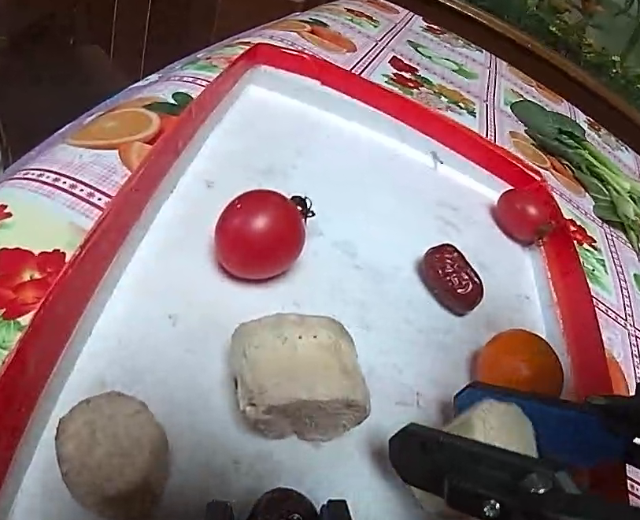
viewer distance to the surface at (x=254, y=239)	6.4 in.
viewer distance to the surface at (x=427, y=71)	17.9 in.
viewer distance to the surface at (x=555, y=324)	8.9 in.
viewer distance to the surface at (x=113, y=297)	6.1 in.
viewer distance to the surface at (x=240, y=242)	6.3 in.
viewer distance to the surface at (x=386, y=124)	11.5 in.
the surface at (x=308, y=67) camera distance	10.9 in.
